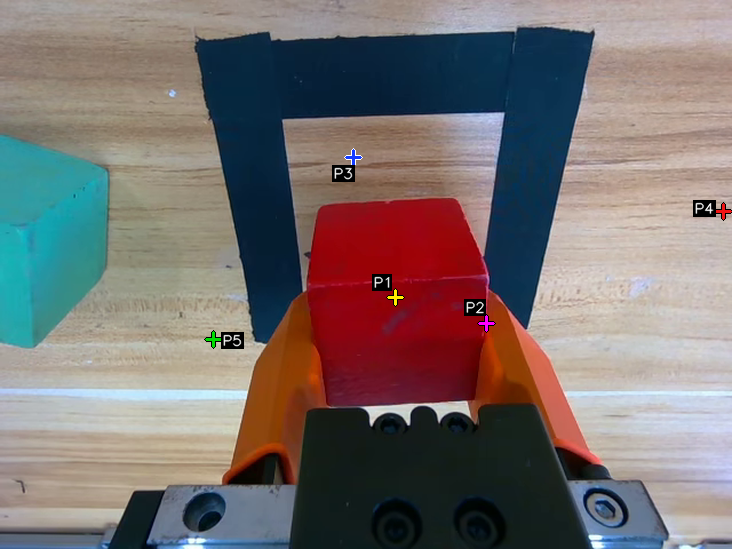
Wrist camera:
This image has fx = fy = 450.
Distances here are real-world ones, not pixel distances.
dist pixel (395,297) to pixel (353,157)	0.053 m.
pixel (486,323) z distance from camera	0.113 m.
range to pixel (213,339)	0.172 m.
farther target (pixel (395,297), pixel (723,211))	Pixel (723,211).
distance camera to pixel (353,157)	0.132 m.
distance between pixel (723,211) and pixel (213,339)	0.178 m.
